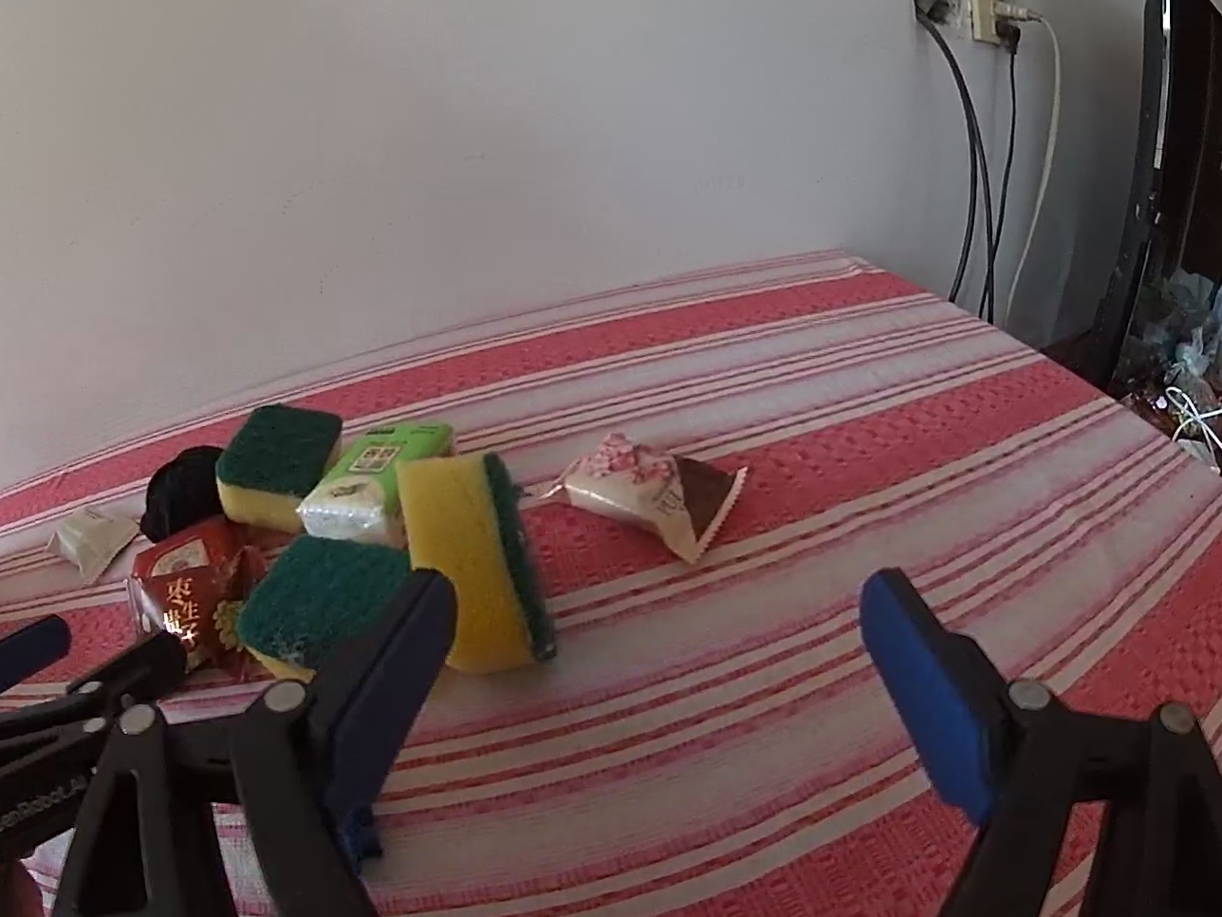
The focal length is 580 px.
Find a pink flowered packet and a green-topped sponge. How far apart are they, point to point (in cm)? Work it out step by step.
Pink flowered packet: pixel (675, 496), depth ~ 22.7 cm
Green-topped sponge: pixel (274, 458), depth ~ 22.7 cm
Difference across the image ~ 18.4 cm
Depth difference = 22.7 - 22.7 = 0.0 cm
Total distance = sqrt(difference across the image**2 + depth difference**2) = sqrt(18.4**2 + 0.0**2) = 18.4 cm
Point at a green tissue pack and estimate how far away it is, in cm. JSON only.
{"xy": [353, 505], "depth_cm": 20.7}
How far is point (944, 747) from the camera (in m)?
0.067
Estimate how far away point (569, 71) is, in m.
0.353
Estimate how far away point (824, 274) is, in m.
0.459
